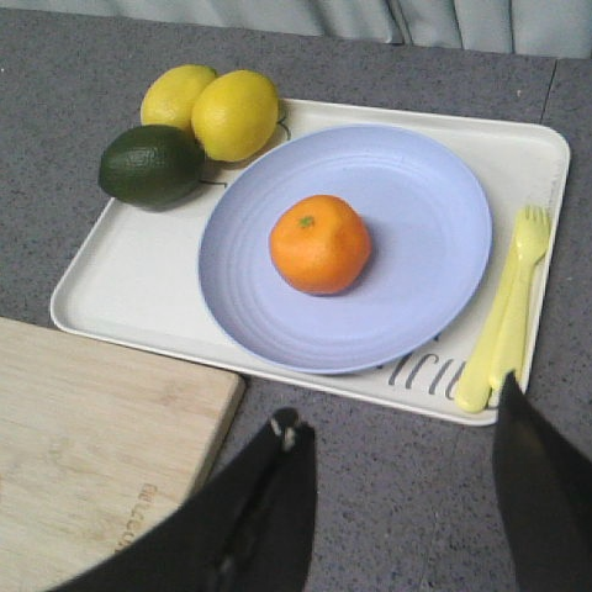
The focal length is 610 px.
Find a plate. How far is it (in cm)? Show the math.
Position in the image: (421, 202)
Edges: (206, 302), (484, 195)
Size in pixels = sqrt((484 - 206)^2 + (302 - 195)^2) = 298 px
True size ≈ 22.7 cm
Depth = focal length * true size / size in pixels = 610 * 22.7 / 298 = 46.5 cm
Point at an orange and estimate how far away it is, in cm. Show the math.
Position in the image: (320, 241)
Edges: (286, 210), (355, 279)
Size in pixels = sqrt((355 - 286)^2 + (279 - 210)^2) = 98 px
True size ≈ 7.1 cm
Depth = focal length * true size / size in pixels = 610 * 7.1 / 98 = 44.2 cm
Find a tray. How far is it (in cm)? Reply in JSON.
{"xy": [127, 290], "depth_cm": 50.0}
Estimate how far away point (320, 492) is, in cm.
39.6
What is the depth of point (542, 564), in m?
0.085
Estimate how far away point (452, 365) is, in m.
0.427
